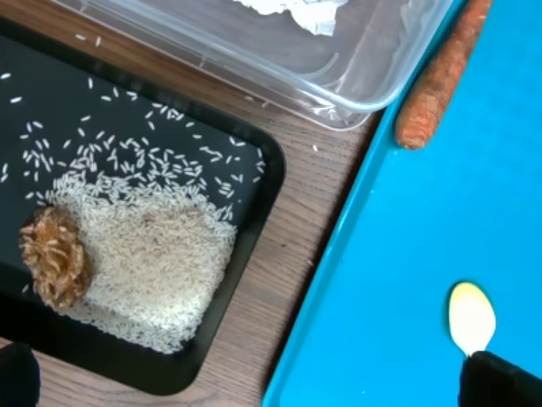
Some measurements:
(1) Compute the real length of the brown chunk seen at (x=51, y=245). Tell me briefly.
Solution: It's 6.7 centimetres long.
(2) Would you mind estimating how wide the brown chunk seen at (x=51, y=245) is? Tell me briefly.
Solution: It's about 3.8 centimetres across.
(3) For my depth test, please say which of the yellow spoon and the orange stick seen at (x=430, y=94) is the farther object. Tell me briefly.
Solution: the yellow spoon
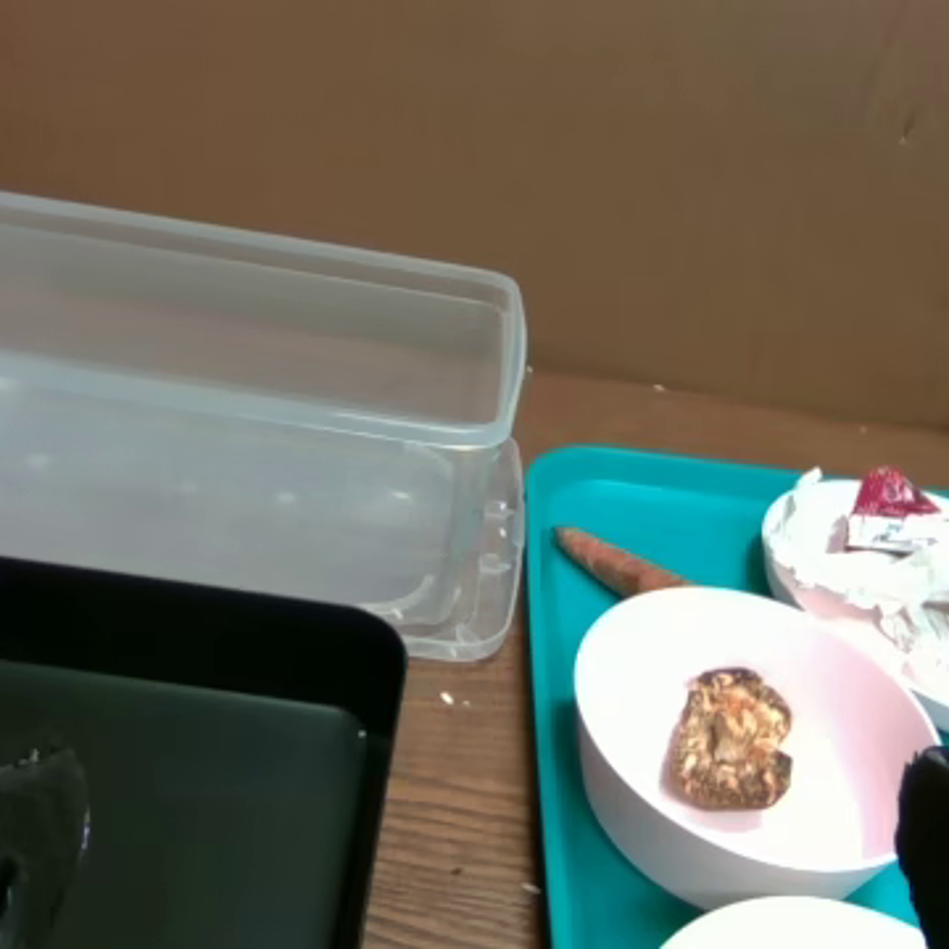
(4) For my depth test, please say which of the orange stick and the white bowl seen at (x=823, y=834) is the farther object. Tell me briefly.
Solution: the orange stick
